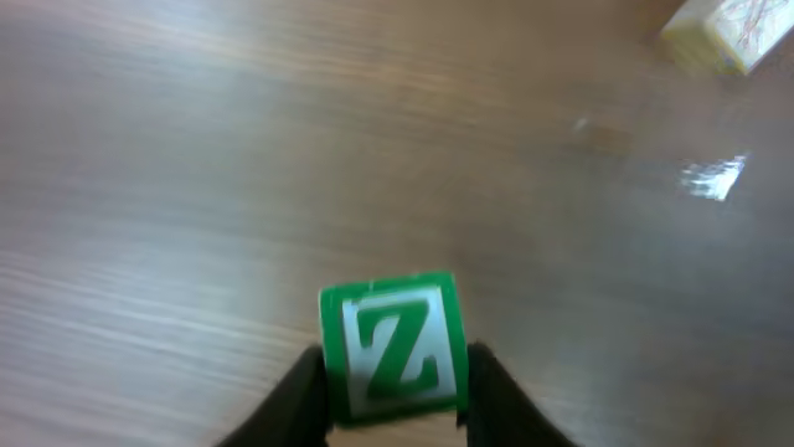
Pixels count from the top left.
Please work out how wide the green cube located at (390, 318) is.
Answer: 3 cm
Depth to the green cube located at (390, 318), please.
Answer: 9 cm
